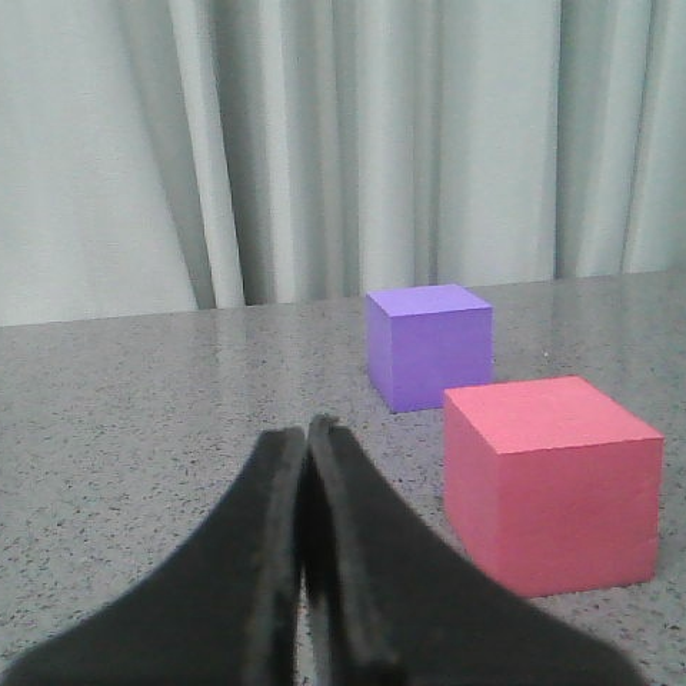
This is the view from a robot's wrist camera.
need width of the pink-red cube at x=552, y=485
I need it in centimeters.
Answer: 8.3 centimeters, roughly.
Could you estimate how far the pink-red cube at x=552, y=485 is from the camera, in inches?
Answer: Around 9.5 inches.
